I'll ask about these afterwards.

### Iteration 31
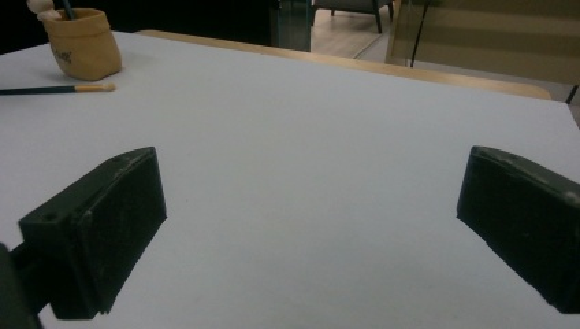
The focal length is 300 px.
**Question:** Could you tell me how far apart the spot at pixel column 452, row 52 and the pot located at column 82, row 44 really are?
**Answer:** 57.9 inches

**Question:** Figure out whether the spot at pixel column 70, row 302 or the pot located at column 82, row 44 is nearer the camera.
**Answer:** The spot at pixel column 70, row 302

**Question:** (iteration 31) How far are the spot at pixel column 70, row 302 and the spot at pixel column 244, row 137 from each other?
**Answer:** 9.2 inches


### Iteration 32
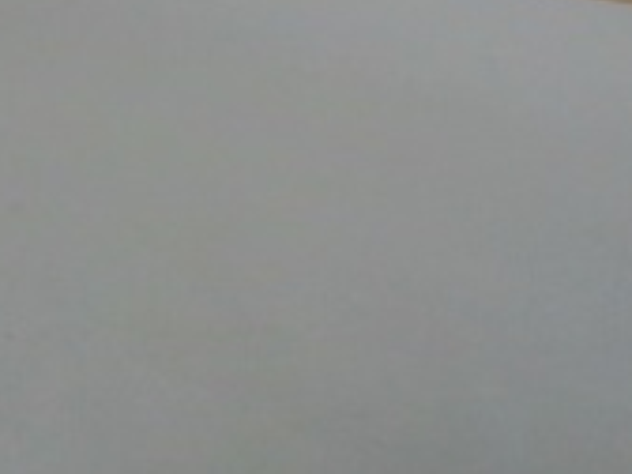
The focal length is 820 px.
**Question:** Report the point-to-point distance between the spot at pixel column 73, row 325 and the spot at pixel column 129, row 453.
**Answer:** 1.9 inches

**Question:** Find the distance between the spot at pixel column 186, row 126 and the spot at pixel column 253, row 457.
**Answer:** 6.0 inches

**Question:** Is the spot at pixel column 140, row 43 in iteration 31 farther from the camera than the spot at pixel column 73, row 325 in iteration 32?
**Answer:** Yes

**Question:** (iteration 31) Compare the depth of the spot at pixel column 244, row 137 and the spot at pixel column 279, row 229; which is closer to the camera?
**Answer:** The spot at pixel column 279, row 229


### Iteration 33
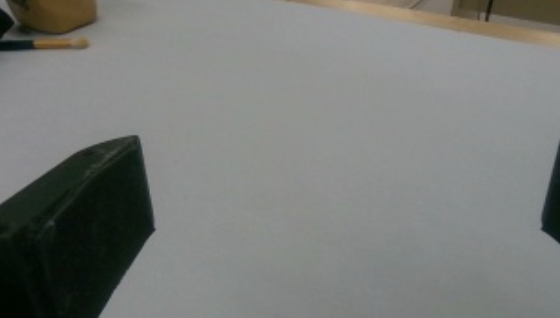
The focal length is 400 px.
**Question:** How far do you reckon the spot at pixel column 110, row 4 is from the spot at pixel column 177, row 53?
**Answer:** 7.3 inches

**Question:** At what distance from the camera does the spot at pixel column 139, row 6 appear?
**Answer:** 19.1 inches

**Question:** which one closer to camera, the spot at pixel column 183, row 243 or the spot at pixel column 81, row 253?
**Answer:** The spot at pixel column 81, row 253

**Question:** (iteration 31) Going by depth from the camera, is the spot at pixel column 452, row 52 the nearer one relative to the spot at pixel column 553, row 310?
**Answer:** No


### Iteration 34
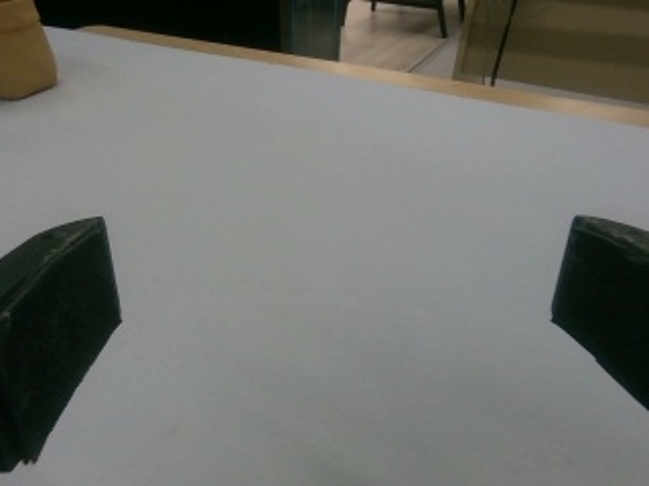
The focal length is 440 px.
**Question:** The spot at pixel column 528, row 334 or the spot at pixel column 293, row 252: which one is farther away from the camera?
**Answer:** The spot at pixel column 293, row 252

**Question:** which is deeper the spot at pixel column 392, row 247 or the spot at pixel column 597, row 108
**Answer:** The spot at pixel column 597, row 108

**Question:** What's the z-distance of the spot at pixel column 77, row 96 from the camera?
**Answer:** 15.5 inches

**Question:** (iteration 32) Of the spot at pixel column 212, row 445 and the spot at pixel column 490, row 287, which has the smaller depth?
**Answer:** The spot at pixel column 212, row 445

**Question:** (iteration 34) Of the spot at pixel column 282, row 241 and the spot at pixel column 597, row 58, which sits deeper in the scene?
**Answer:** The spot at pixel column 597, row 58

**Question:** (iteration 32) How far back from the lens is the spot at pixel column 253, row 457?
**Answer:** 7.3 inches

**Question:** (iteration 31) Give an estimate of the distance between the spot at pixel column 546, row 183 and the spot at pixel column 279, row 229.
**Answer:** 6.0 inches

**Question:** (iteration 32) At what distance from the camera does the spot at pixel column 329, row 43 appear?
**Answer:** 14.2 inches

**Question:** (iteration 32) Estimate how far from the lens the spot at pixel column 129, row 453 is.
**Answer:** 7.3 inches

